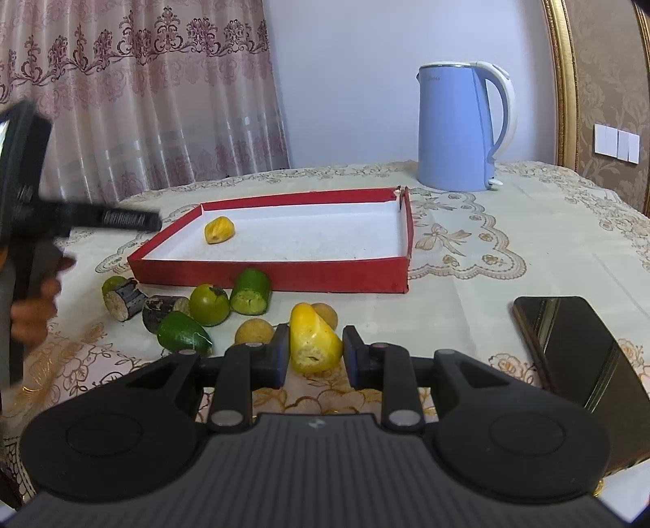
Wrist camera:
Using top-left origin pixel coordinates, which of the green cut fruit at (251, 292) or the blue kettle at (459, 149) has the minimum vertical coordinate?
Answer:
The blue kettle
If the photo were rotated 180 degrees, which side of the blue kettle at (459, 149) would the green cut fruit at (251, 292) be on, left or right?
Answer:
Right
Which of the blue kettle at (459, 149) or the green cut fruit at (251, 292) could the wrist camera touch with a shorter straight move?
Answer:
The green cut fruit
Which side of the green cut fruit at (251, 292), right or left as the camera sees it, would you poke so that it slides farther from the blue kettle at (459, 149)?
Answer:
Right
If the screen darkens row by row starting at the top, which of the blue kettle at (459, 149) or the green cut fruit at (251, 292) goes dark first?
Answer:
The blue kettle
